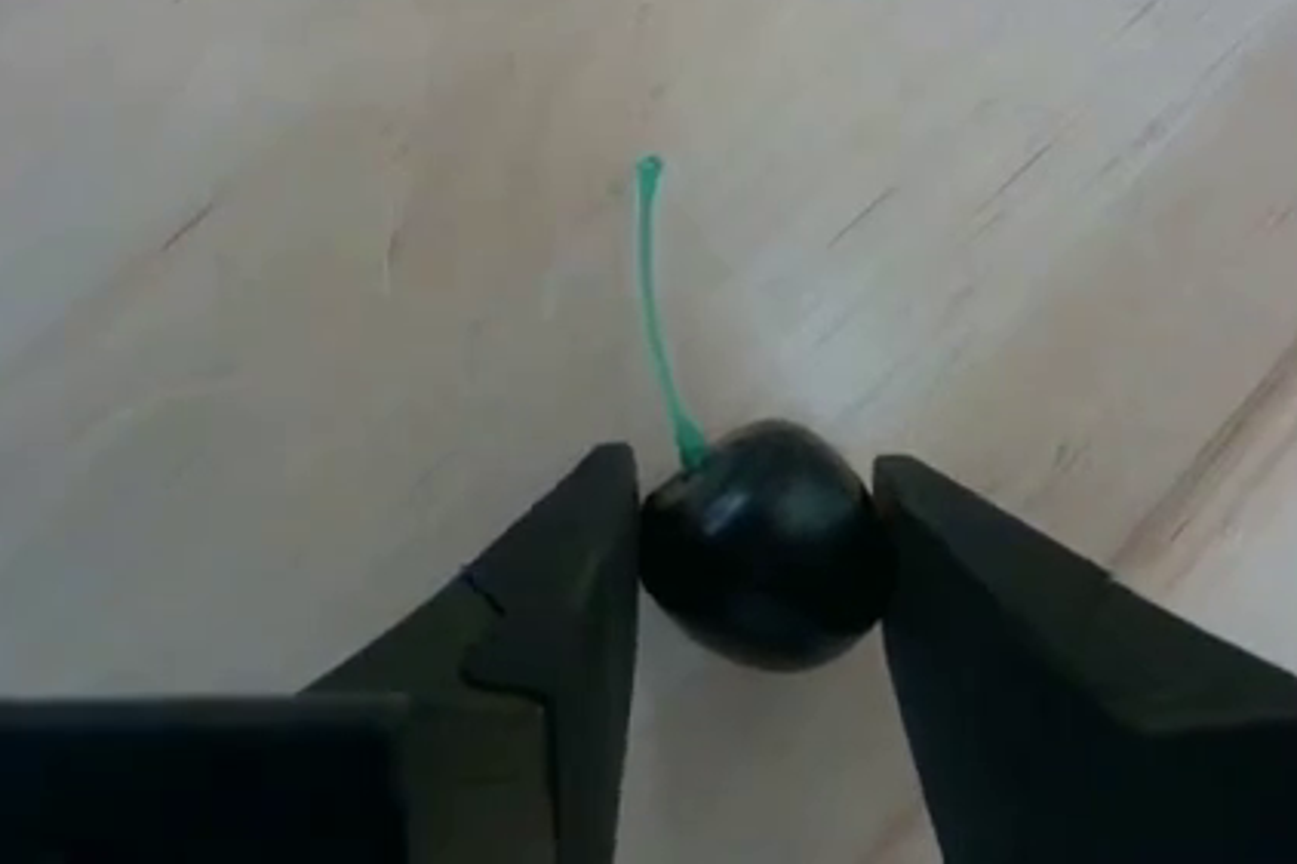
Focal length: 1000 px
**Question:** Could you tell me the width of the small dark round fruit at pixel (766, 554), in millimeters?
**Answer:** 23

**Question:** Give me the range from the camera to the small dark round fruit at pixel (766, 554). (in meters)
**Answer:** 0.095

